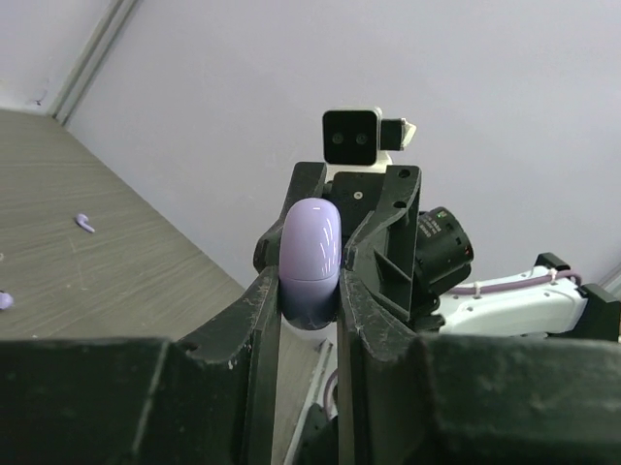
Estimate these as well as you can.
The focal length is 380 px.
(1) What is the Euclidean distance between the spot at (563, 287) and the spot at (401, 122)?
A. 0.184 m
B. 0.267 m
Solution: B
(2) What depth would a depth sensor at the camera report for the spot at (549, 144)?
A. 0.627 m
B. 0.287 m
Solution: A
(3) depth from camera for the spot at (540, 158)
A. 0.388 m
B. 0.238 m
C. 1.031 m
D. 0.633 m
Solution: D
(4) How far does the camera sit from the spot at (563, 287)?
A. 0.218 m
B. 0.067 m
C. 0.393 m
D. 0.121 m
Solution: C
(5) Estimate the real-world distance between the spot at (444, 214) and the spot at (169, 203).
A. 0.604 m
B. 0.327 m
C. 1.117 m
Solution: A
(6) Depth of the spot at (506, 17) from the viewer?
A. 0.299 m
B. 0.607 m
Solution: B
